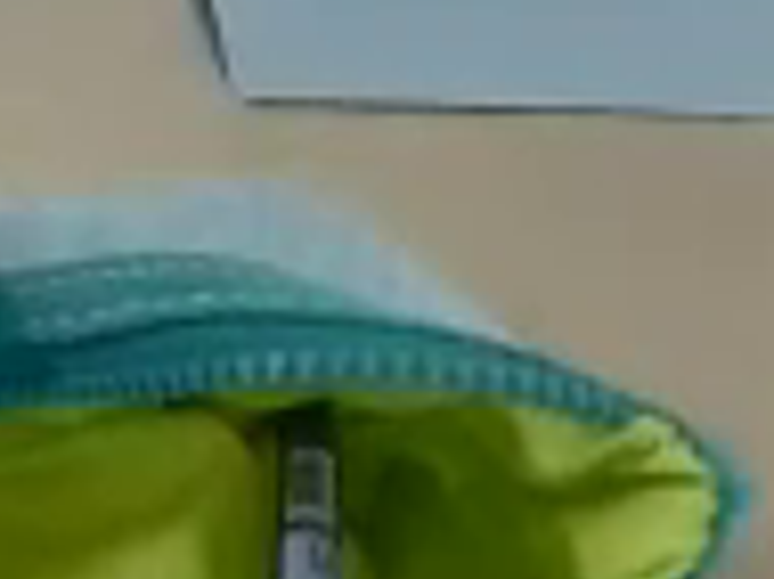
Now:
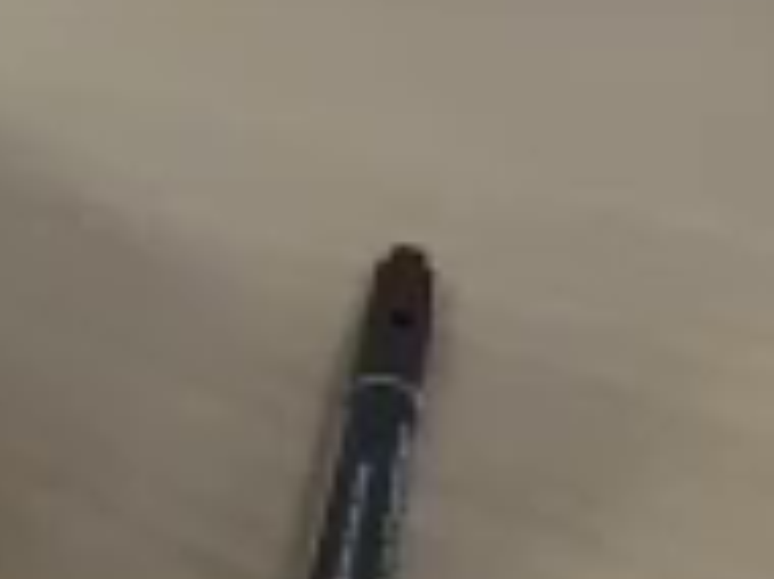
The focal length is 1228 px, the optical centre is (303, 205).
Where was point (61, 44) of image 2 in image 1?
[583, 324]
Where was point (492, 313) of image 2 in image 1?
out of view
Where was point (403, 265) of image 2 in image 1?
out of view
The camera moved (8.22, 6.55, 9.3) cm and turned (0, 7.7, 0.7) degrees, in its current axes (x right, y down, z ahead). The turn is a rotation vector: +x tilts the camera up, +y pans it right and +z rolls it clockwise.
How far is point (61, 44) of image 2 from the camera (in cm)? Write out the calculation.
Match in image 1: (583, 324)
Lens distortion: small
With the camera's turn undone = (583, 324) rotated by (0, -7.7, -0.7) degrees = (415, 319)
Parallax in x = 415 − 61 = 354 px
Pixels from centre = 415 − 303 = 112 px
Depth = (focal length × move right − pixels from centre × move ahead) / parallax = (1228 × 8.22 − 112 × 9.3) / 354 = (10094.16 − 1041.6) / 354 = 9052.56 / 354 = 25.6 cm
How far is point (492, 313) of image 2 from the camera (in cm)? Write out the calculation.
Match in image 1: out of view, so can't triangulate
Estimated depth ≈ 17.1 cm
